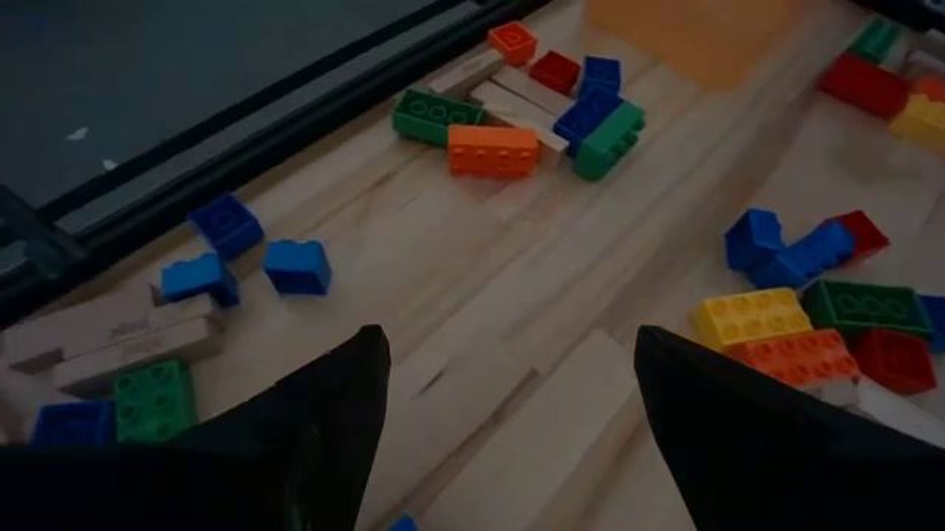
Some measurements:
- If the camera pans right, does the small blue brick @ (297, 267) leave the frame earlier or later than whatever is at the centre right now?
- Earlier.
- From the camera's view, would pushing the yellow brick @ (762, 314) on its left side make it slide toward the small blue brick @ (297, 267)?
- No.
